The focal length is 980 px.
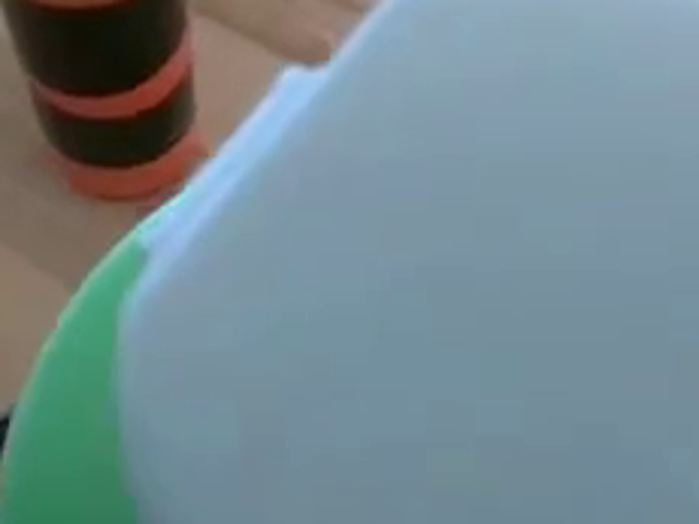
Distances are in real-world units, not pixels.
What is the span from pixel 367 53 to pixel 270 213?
1.2 cm

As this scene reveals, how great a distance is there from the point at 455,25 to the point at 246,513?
0.106 feet

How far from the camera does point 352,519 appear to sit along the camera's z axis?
50 millimetres

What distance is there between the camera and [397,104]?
60 mm

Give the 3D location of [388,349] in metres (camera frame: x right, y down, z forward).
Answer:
(0.002, 0.005, 0.054)

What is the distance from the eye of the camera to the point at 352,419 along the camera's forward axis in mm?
52

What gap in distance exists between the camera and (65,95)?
18.7cm

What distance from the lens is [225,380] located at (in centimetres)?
5.3

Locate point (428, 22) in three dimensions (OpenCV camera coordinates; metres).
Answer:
(0.005, -0.015, 0.062)

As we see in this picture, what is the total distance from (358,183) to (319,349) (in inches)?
0.41

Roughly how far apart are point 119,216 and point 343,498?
0.563ft

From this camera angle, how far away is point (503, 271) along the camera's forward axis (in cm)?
5.5

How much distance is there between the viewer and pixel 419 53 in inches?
2.41

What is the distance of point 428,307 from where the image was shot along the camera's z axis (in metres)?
0.054

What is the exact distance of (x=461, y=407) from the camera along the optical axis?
0.052 meters

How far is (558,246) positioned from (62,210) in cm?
17.4

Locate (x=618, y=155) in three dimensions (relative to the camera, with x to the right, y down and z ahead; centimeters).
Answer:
(1.5, -0.6, 5.8)
